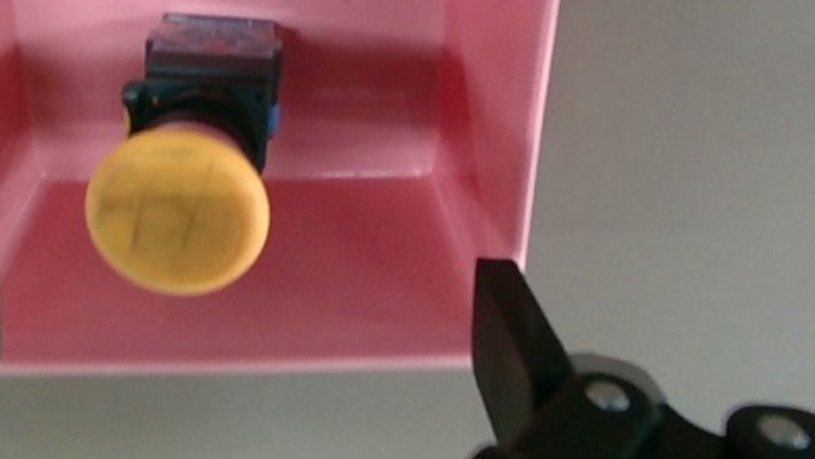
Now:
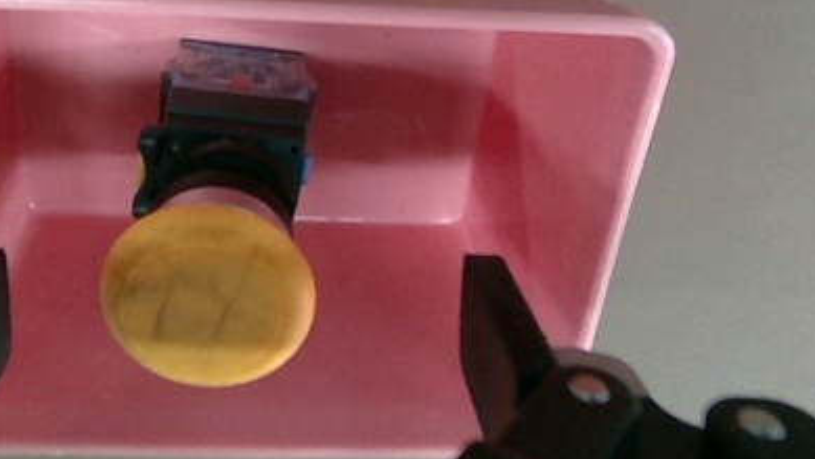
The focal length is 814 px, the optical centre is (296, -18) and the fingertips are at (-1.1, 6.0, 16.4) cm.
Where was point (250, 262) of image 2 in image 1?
[207, 175]
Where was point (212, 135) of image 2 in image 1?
[186, 86]
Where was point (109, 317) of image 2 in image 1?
[95, 235]
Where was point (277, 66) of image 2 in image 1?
[248, 32]
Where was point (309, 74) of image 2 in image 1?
[276, 37]
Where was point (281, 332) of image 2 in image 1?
[240, 239]
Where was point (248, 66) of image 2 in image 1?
[222, 32]
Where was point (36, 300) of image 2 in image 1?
[47, 251]
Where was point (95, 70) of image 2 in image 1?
[91, 48]
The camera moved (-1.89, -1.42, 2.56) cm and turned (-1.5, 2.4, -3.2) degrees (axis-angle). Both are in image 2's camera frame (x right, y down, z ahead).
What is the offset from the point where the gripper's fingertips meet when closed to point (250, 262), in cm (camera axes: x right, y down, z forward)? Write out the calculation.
In image 1: (207, 175)
Lens distortion: small
With the camera's turn undone = (207, 175) rotated by (1.5, -2.4, 3.2) degrees = (163, 147)
Shift in y = 147 - 262 = -115 px
Pixels from centre = 147 - (-18) = 165 px
Depth = (focal length × move down - pixels from centre × move ahead) / shift = (814 × (-1.42) - 165 × 2.56) / (-115) = (-1155.88 - 422.4) / (-115) = -1578.28 / (-115) = 13.7 cm
Right of the camera = (x - centre x) × depth / focal length = (250 - 296) × 13.7 / 814 = -0.8 cm
Down from the camera = (y - centre y) × depth / focal length = (262 - (-18)) × 13.7 / 814 = 4.7 cm
From the fingertips = (right, down, depth) - fingertips = (-0.8, 4.7, 13.7) - (-1.1, 6.0, 16.4) = (0.3, -1.3, -2.7) cm
Between the fingers? maybe
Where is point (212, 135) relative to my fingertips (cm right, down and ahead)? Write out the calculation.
In image 1: (186, 86)
Lens distortion: small
With the camera's turn undone = (186, 86) rotated by (1.5, -2.4, 3.2) degrees = (146, 58)
Shift in y = 58 - 135 = -77 px
Pixels from centre = 58 - (-18) = 76 px
Depth = (focal length × move down - pixels from centre × move ahead) / shift = (814 × (-1.42) - 76 × 2.56) / (-77) = (-1155.88 - 194.56) / (-77) = -1350.44 / (-77) = 17.5 cm
Right of the camera = (x - centre x) × depth / focal length = (212 - 296) × 17.5 / 814 = -1.8 cm
Down from the camera = (y - centre y) × depth / focal length = (135 - (-18)) × 17.5 / 814 = 3.3 cm
From the fingertips = (right, down, depth) - fingertips = (-1.8, 3.3, 17.5) - (-1.1, 6.0, 16.4) = (-0.7, -2.7, 1.1) cm
Between the fingers? no
